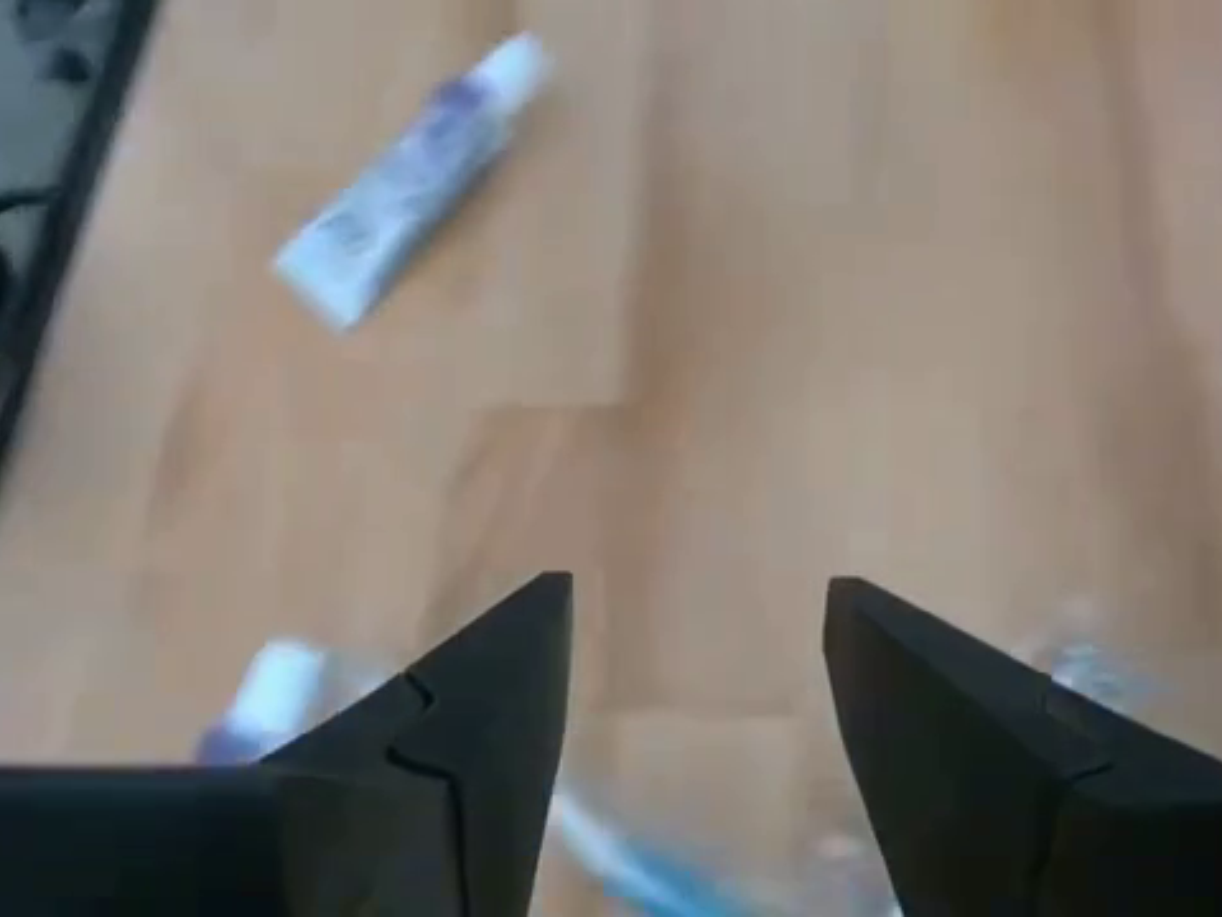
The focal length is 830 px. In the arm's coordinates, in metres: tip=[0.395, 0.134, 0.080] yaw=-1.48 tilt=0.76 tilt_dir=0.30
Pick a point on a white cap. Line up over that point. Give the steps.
White cap: pixel (510, 75)
Where the gripper would land: (760, 685)
Error right in the picture ≈ -0.063 m
Error up in the picture ≈ 0.177 m
Picture right, in the arm's axes = (cos(yaw), sin(yaw)) = (cos(-1.48), sin(-1.48)) = (0.091, -0.996)
Picture up, in the arm's axes = (-sin(yaw), cos(yaw)) = (0.996, 0.091)
Move = error right × picture right + error up × picture up = -0.063 × (0.091, -0.996) + 0.177 × (0.996, 0.091) = (0.171, 0.079) m
New position = tip + move = (0.395, 0.134) + (0.171, 0.079) = (0.566, 0.213) m
Distance to move = √(0.171² + 0.079²) = 0.188 m
Lined up already (within 0.02 m)? 0.188 ≥ 0.02, so no
